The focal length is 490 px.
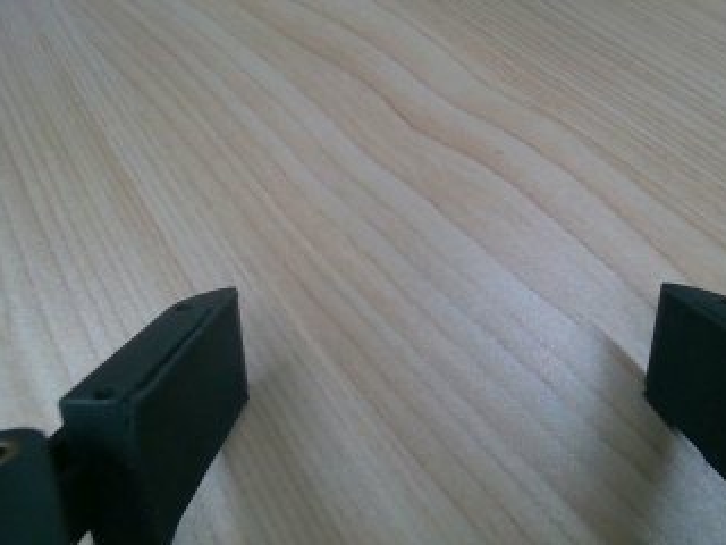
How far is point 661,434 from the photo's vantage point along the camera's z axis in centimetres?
9.1

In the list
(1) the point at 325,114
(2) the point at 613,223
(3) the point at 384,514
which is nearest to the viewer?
(3) the point at 384,514

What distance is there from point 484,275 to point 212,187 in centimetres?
7.2

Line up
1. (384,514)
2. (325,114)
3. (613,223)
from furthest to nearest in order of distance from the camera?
(325,114) → (613,223) → (384,514)

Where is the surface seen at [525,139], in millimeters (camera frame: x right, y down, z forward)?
(44, -36, 130)

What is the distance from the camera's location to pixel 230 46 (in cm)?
15.7

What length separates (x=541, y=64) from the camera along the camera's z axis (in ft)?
0.472

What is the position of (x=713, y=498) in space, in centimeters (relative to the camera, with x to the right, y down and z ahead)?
(6.4, 4.1, 8.4)

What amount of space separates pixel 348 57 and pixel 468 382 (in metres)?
0.105

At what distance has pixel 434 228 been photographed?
11.8 centimetres

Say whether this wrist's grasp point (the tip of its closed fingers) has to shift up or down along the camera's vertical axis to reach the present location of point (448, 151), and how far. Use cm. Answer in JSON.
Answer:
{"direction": "up", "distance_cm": 3.9}

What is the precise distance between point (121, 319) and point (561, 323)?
0.315ft

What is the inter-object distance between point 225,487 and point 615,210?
106 mm

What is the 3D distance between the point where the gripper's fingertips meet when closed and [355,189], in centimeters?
3.7

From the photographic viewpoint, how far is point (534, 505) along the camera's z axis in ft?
0.285

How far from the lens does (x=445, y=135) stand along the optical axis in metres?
0.133

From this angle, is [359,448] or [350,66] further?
[350,66]

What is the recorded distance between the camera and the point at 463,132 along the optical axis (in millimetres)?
133

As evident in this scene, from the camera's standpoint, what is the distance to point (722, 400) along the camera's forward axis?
0.218 ft

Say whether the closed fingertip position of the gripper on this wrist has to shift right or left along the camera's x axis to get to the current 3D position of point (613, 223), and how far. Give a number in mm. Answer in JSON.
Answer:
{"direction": "right", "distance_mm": 43}

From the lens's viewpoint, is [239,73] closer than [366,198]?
No

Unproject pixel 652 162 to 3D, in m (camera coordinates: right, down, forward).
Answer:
(0.076, -0.029, 0.123)

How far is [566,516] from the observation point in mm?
85

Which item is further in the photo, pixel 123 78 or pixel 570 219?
pixel 123 78

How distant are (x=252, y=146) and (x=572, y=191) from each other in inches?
3.33

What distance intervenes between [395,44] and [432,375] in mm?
106

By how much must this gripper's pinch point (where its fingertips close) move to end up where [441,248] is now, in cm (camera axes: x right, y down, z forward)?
(0.0, -1.2, 0.4)
